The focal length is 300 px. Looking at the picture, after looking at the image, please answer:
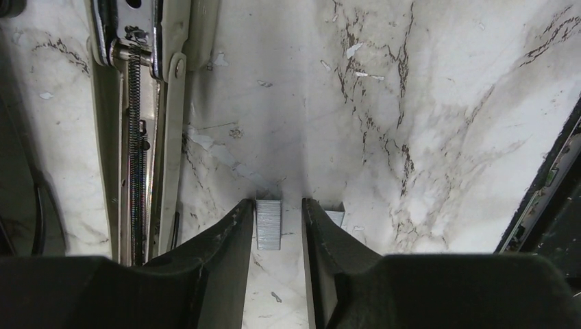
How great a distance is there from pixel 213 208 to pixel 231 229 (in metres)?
0.054

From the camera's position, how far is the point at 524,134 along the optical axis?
0.133 metres

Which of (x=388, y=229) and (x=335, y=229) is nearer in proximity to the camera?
(x=335, y=229)

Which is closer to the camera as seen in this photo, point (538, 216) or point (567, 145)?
point (567, 145)

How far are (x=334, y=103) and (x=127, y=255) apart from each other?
112 mm

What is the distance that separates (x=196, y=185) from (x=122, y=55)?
0.071 m

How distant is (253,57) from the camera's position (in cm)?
11.0

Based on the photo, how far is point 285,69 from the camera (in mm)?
113

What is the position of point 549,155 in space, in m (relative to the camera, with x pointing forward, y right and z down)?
(0.142, 0.124, -0.006)

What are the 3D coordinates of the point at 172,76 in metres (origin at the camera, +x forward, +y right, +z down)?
(0.088, -0.036, -0.027)

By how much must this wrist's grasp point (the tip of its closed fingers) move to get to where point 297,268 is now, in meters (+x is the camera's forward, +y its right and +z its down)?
(0.032, 0.010, 0.042)

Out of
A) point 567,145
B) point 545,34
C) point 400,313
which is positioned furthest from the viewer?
point 567,145

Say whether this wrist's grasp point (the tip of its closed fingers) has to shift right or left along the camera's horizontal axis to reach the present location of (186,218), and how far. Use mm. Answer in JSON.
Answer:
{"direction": "left", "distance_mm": 49}

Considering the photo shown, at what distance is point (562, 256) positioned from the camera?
18.4cm

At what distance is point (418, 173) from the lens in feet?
0.471

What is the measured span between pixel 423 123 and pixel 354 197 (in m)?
0.048

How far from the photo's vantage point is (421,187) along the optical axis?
0.148m

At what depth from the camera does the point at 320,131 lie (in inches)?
5.07

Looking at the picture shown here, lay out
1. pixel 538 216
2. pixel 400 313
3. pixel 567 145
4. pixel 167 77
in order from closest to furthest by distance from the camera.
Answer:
pixel 400 313
pixel 167 77
pixel 567 145
pixel 538 216

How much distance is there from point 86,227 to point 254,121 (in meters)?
0.112

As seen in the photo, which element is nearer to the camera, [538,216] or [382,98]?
[382,98]

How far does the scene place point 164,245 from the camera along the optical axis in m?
0.138

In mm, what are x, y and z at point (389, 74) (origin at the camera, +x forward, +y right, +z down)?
(116, 38, -37)

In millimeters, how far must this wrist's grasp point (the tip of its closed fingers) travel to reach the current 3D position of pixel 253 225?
19

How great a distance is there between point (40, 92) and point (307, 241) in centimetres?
12.5

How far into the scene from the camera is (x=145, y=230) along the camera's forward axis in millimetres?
124

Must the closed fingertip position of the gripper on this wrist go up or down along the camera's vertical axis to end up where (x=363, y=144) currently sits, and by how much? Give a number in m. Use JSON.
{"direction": "up", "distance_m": 0.029}
